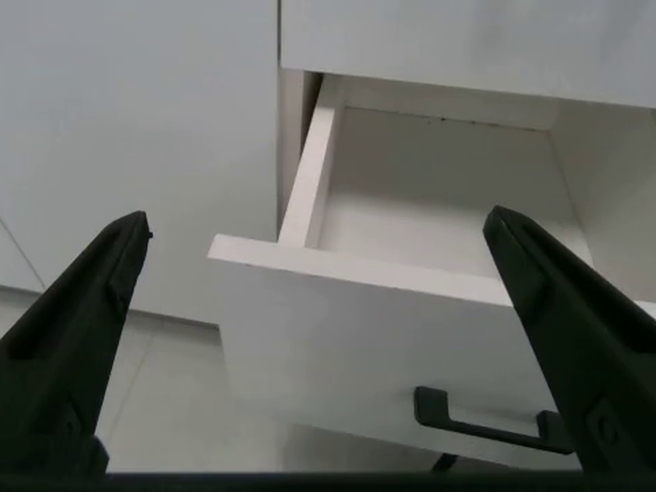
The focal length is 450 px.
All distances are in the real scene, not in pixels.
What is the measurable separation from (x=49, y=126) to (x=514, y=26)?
397 mm

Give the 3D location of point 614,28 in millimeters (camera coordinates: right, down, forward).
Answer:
(177, -136, 295)

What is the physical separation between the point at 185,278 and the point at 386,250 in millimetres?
259

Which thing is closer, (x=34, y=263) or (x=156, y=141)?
(x=156, y=141)

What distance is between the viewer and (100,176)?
0.442 m

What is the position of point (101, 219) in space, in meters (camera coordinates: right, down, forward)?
(-0.257, -0.030, 0.491)

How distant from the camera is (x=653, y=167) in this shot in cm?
39.4

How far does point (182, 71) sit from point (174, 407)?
494 millimetres

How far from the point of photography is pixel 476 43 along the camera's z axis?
30.9cm

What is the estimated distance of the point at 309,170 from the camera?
0.347 meters

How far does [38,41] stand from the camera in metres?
0.341

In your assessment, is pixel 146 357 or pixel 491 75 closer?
pixel 491 75

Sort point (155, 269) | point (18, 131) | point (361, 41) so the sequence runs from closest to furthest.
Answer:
point (361, 41), point (18, 131), point (155, 269)

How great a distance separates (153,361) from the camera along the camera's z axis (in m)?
0.683

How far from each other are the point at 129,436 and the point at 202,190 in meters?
0.404

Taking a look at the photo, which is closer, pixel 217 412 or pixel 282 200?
pixel 282 200

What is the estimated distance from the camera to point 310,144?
1.189ft

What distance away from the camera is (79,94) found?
37.3 centimetres

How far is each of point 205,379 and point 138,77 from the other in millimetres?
474

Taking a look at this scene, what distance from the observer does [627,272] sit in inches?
16.31

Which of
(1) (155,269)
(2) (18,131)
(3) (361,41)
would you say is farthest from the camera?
(1) (155,269)

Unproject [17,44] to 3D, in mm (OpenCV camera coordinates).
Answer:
(-253, -165, 345)

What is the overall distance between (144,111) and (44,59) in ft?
0.289
